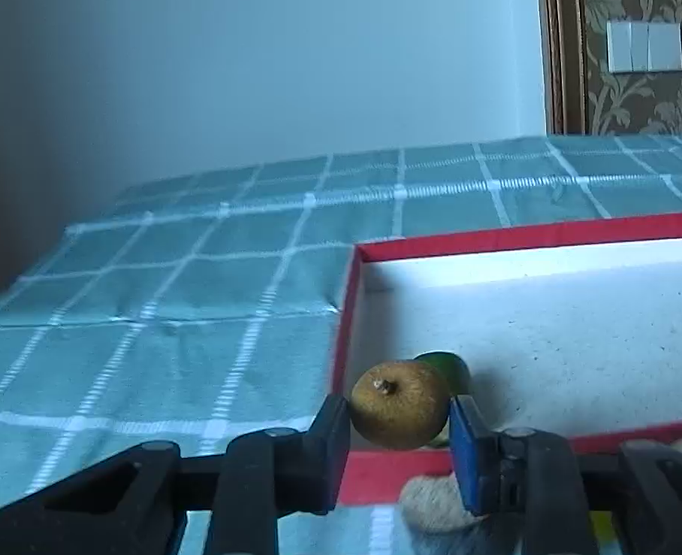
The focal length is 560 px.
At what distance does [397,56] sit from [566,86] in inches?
11.19

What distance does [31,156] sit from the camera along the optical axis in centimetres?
83.1

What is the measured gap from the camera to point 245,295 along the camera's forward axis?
0.402 m

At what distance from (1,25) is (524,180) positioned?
838 mm

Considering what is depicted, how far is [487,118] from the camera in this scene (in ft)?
3.021

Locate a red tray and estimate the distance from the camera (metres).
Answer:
(644, 231), 0.342 metres

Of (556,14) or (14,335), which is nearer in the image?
(14,335)

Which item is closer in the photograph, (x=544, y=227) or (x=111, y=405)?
(x=111, y=405)

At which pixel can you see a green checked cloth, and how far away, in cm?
(194,283), 43.2 cm

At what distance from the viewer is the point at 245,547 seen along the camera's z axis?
67mm

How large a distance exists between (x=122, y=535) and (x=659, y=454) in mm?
87

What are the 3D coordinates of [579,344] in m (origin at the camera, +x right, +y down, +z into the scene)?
(0.130, 0.037, 0.286)

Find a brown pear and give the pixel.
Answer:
(400, 402)

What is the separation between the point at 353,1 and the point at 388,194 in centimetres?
44.5

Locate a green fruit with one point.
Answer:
(447,370)

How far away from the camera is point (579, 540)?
64mm

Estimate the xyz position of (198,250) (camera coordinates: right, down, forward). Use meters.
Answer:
(-0.129, -0.024, 0.494)

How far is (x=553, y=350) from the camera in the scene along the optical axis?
0.285 m

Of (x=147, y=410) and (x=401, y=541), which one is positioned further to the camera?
(x=147, y=410)

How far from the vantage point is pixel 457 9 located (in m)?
0.835

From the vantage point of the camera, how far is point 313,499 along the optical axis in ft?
0.321
